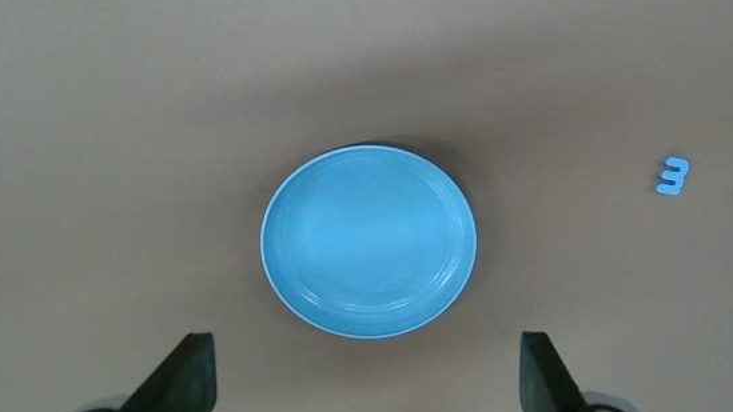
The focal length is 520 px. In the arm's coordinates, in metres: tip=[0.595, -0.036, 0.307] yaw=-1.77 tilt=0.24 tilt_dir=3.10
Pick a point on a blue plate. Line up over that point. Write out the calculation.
Blue plate: pixel (370, 242)
Where the gripper would land: (376, 105)
Offset right in the picture ≈ -0.010 m
Offset up in the picture ≈ -0.129 m
Picture right, in the arm's axes = (cos(yaw), sin(yaw)) = (cos(-1.77), sin(-1.77)) = (-0.198, -0.980)
Picture up, in the arm's axes = (-sin(yaw), cos(yaw)) = (0.980, -0.198)
Move = offset right × picture right + offset up × picture up = -0.010 × (-0.198, -0.980) + (-0.129) × (0.980, -0.198) = (-0.124, 0.035) m
New position = tip + move = (0.595, -0.036) + (-0.124, 0.035) = (0.471, -0.001) m
Distance to move = √((-0.124)² + 0.035²) = 0.129 m
Lined up already (within 0.02 m)? 0.129 ≥ 0.02, so no
